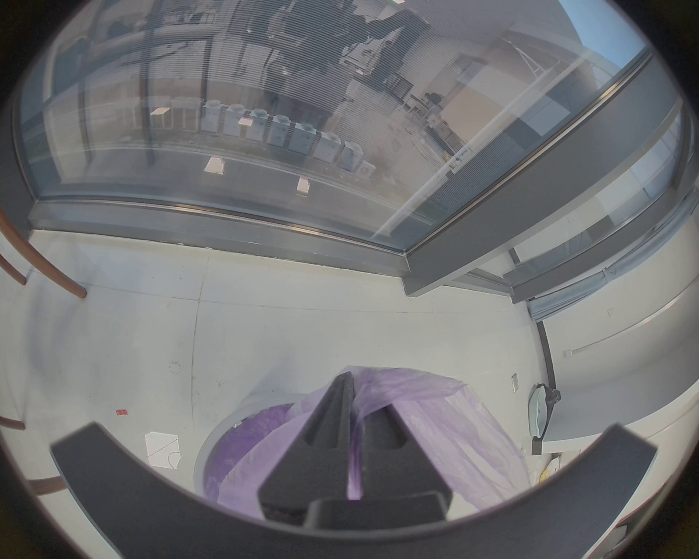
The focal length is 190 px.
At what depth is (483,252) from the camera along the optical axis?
442 mm

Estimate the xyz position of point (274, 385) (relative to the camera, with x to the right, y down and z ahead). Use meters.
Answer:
(-0.168, 0.235, 0.370)

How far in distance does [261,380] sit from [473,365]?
87.2cm

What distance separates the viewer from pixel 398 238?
613 millimetres

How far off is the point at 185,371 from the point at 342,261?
482mm

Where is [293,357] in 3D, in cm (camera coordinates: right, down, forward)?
(-13.3, 18.4, 41.7)

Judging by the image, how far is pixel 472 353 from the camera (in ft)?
2.493

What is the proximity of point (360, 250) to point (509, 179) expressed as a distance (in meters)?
0.481

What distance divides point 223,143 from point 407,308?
70.4 centimetres

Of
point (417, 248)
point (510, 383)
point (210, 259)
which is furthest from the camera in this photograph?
point (510, 383)

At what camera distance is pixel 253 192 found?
39.6cm

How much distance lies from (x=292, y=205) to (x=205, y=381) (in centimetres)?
45.6

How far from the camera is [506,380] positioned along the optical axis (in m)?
0.859

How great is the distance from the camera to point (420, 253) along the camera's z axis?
24.90 inches

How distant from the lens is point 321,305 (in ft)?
1.655

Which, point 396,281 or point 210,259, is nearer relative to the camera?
point 210,259

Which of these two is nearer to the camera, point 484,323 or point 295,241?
point 295,241

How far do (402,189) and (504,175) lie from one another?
0.950 ft

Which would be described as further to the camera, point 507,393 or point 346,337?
point 507,393

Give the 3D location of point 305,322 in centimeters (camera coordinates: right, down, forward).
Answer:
(-11.2, 10.8, 46.3)

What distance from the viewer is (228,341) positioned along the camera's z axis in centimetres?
35.6

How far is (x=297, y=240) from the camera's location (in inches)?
19.44

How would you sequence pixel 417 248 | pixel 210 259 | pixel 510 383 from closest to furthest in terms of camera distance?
pixel 210 259 → pixel 417 248 → pixel 510 383
